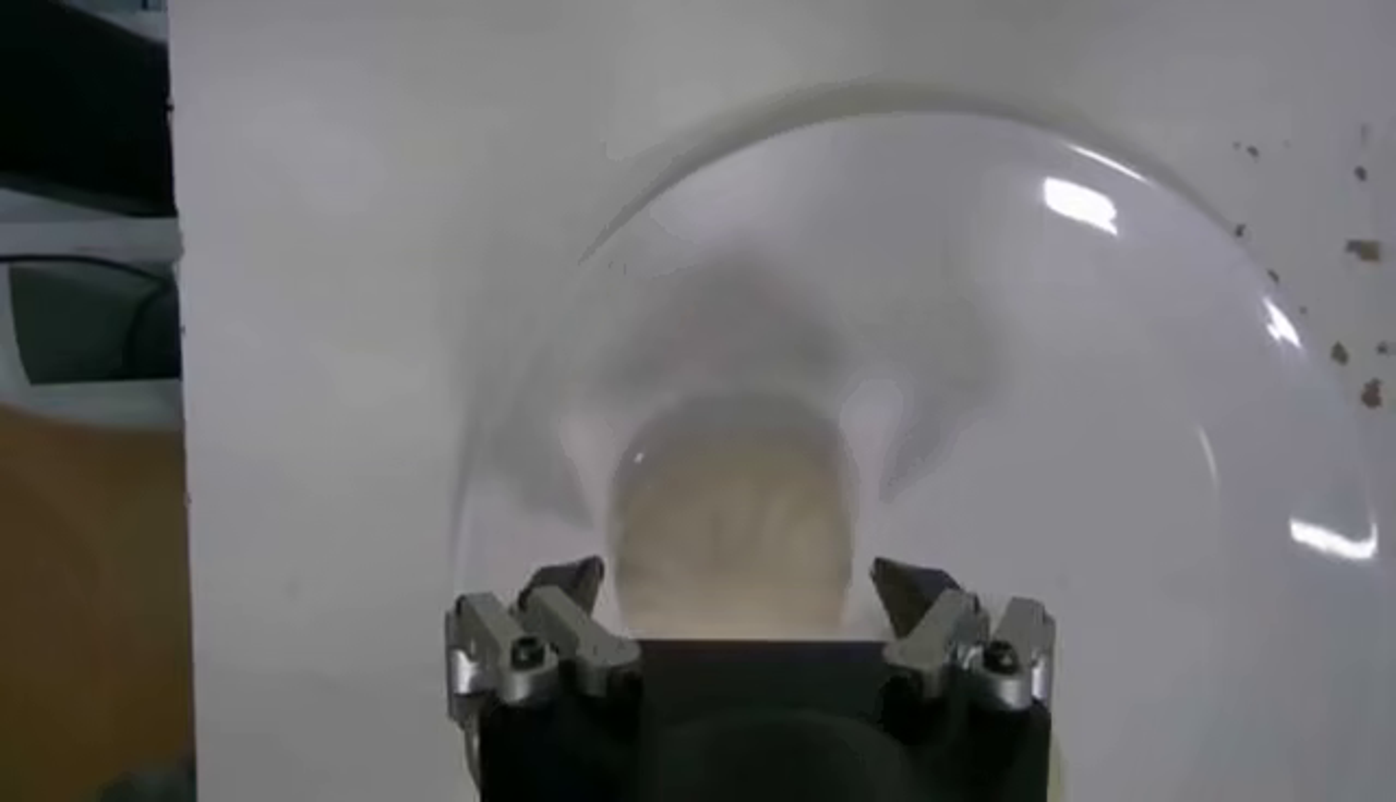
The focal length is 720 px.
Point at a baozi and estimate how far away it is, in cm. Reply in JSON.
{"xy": [731, 524], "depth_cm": 25.1}
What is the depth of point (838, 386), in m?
0.255
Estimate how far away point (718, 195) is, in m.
0.246
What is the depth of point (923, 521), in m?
0.257
